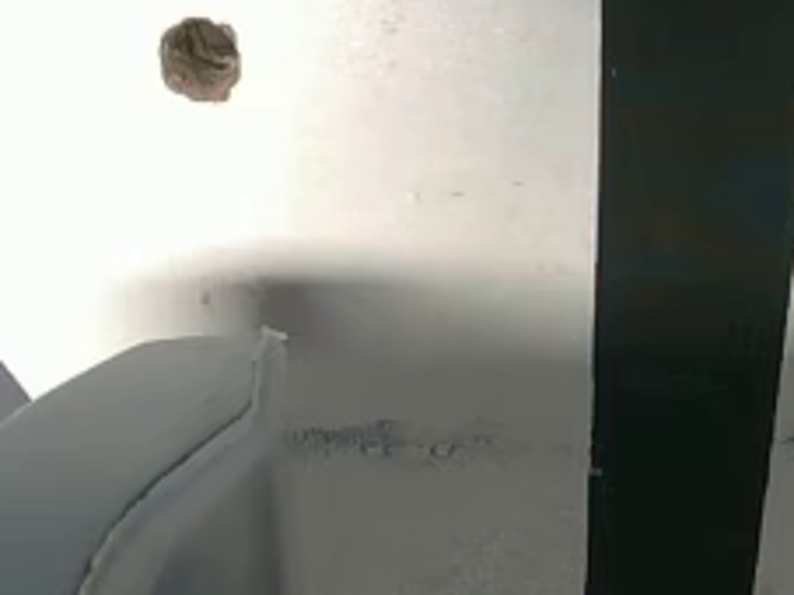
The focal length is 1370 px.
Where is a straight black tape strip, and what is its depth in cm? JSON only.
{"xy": [711, 15], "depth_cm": 12.8}
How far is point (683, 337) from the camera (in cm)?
14.8
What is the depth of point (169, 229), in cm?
15.4
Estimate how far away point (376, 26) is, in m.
0.14
